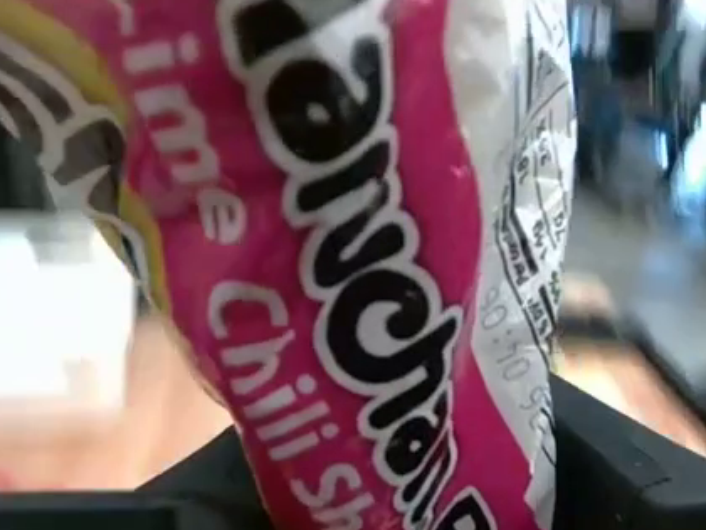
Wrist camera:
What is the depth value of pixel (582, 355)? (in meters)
about 0.637 m
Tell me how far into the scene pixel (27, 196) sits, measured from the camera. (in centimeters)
about 54.1 cm
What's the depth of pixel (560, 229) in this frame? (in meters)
about 0.069 m
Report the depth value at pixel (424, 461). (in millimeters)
about 60 mm
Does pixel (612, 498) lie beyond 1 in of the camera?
yes
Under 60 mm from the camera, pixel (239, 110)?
yes
